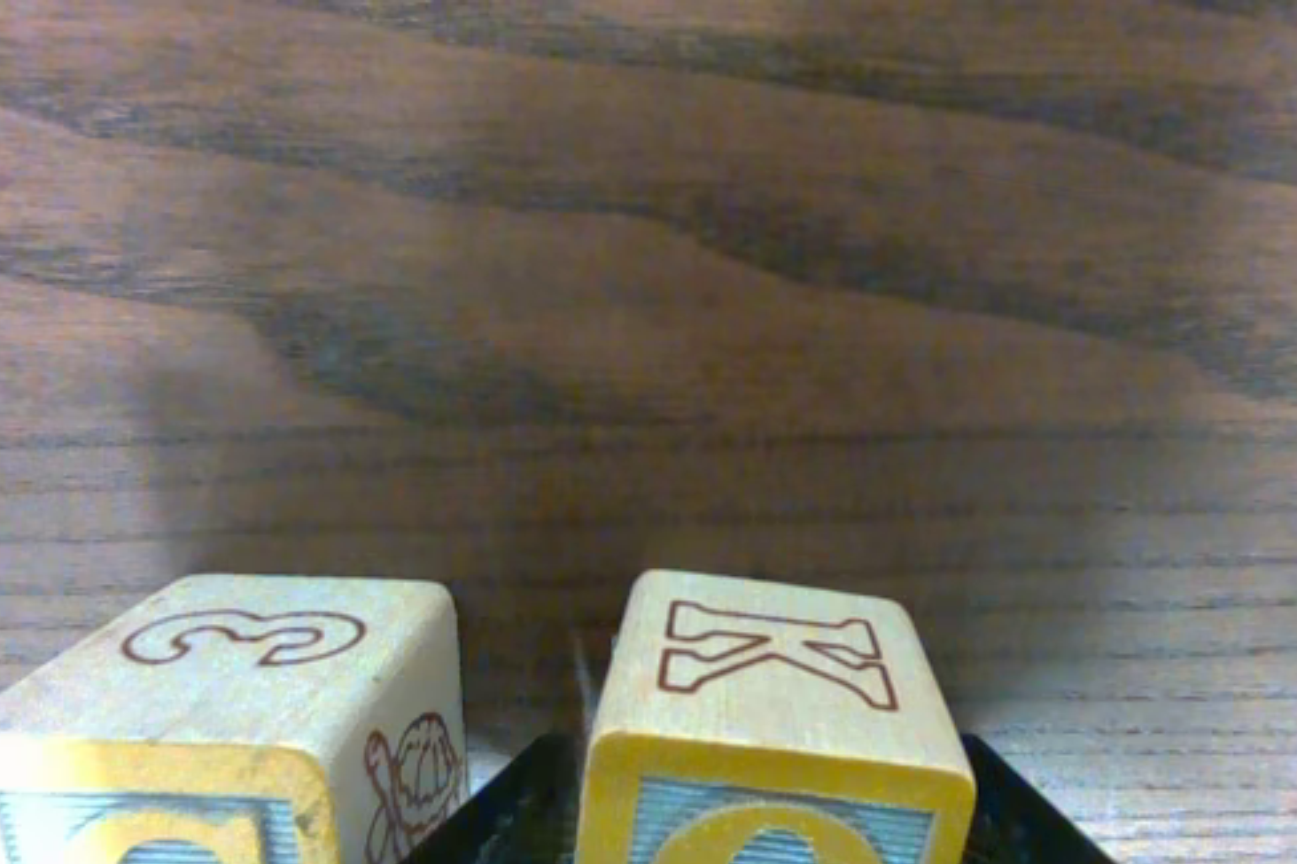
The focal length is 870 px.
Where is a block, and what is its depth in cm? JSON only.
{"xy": [777, 801], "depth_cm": 6.8}
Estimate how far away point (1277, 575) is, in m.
0.09
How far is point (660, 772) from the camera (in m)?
0.07
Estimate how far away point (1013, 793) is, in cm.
7.8
